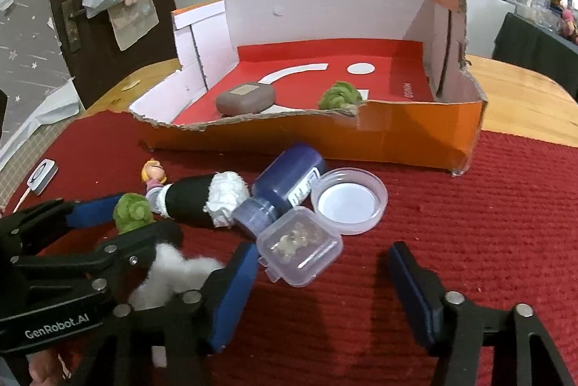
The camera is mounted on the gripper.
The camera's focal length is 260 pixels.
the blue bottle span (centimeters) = 6
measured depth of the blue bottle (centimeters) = 13
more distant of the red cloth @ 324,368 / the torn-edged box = torn-edged box
